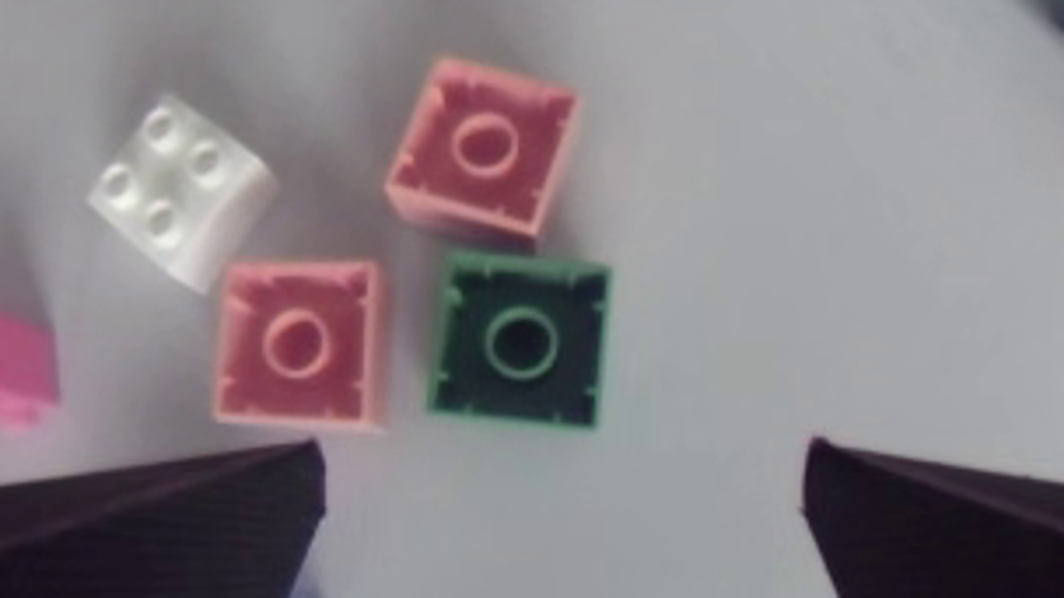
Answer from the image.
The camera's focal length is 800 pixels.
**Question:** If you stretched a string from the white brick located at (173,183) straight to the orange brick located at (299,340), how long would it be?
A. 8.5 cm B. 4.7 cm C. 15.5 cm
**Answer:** B

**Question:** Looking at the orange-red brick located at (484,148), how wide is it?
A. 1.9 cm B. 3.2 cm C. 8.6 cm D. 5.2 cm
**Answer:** B

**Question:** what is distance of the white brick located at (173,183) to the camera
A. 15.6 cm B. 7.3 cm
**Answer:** A

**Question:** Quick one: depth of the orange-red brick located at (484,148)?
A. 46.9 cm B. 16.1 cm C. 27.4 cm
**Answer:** B

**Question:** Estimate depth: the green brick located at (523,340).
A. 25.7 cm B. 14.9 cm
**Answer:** B

